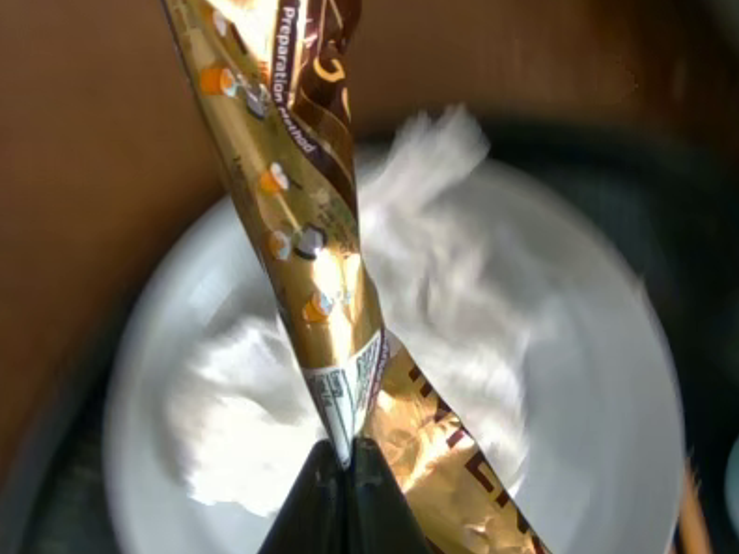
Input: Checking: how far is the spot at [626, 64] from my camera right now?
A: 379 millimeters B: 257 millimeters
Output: B
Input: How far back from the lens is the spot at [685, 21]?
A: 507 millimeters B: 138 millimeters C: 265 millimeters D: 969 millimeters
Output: C
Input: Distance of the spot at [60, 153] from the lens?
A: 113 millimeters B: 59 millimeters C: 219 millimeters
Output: C
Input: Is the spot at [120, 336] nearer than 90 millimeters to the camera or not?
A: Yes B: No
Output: B
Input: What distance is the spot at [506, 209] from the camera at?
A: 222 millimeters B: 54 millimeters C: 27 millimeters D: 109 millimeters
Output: A
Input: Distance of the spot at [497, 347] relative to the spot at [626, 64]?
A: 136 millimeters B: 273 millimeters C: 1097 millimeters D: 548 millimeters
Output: A
